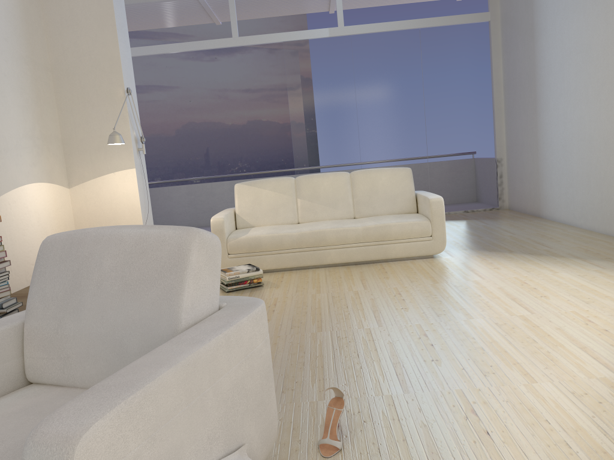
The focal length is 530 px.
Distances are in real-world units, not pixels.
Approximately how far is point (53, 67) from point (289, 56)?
11.4 feet

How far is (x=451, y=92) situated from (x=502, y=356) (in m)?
6.00

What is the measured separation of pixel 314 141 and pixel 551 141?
324 cm

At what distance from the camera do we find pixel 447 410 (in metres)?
2.07

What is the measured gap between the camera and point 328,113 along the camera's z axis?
310 inches

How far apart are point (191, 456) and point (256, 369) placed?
0.38 m

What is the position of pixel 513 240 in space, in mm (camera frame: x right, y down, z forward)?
(2116, 107, 5446)

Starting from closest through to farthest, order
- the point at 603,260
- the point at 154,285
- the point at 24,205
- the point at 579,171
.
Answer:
the point at 154,285 → the point at 603,260 → the point at 24,205 → the point at 579,171

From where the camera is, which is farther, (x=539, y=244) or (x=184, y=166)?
(x=184, y=166)

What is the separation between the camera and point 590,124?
5.41 m

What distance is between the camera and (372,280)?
4.29m

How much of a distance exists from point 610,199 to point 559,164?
1.12 m

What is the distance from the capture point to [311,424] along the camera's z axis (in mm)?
2058

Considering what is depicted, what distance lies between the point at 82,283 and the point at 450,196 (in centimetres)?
699

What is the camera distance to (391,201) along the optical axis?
5.41 m

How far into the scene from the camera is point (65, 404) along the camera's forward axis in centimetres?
107

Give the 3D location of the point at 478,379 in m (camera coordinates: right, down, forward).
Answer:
(0.75, 0.65, 2.32)

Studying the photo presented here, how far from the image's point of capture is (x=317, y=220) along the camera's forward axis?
5436mm

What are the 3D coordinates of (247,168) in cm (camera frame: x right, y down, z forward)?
(-154, -160, 1374)

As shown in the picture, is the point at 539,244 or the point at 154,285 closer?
the point at 154,285

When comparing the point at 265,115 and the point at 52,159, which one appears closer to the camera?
the point at 52,159

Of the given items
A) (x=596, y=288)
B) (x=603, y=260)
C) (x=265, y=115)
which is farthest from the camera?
(x=265, y=115)

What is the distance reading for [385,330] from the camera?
3056 millimetres
